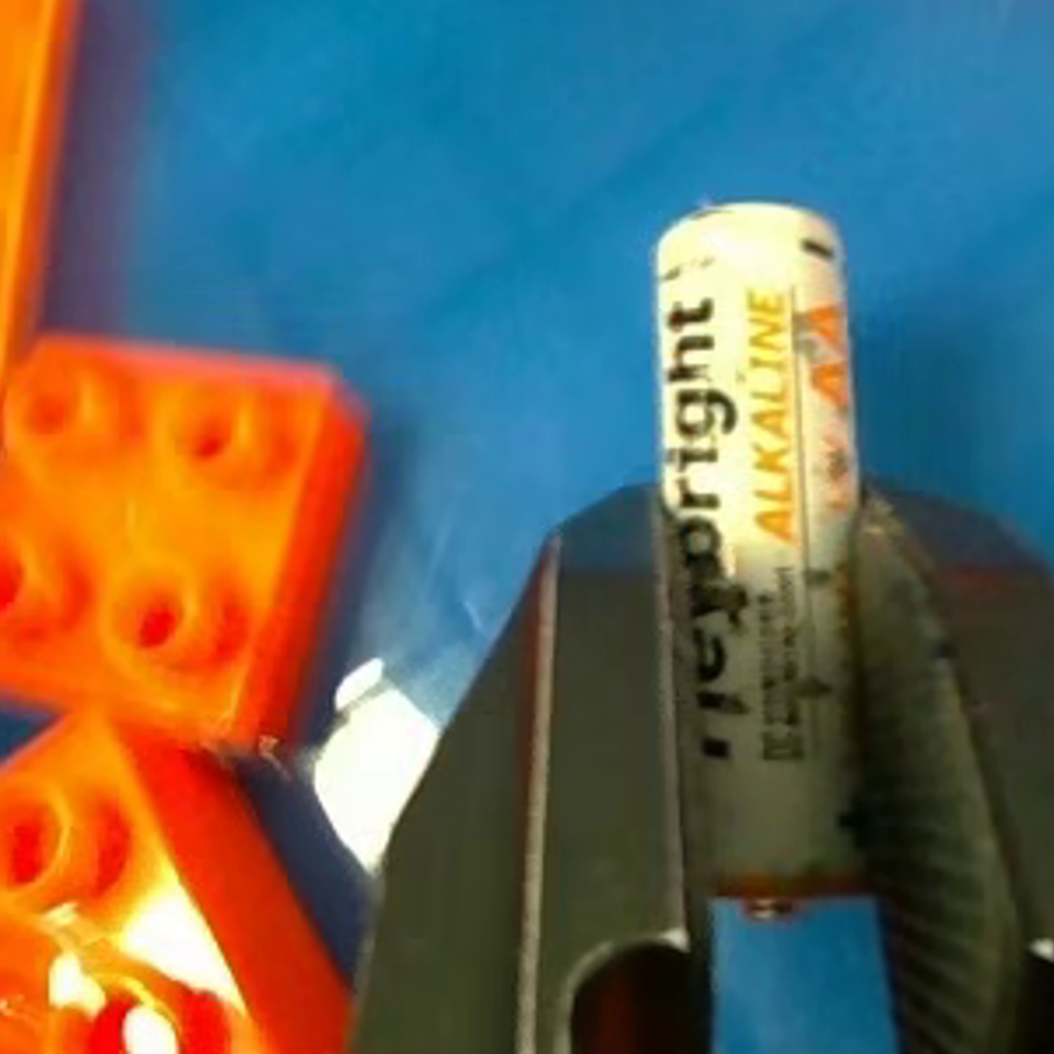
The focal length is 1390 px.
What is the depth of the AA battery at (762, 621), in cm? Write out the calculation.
Physical size ≈ 4.9 cm
Opposite edges: (753, 204), (769, 904)
Size in pixels = √((769 - 753)² + (904 - 204)²) = 700 px
Distance = focal length · physical size / size in pixels = 1390 · 4.9 / 700 = 9.7 cm
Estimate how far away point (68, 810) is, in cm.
10.7
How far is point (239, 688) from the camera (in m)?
0.12
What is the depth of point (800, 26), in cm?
13.8
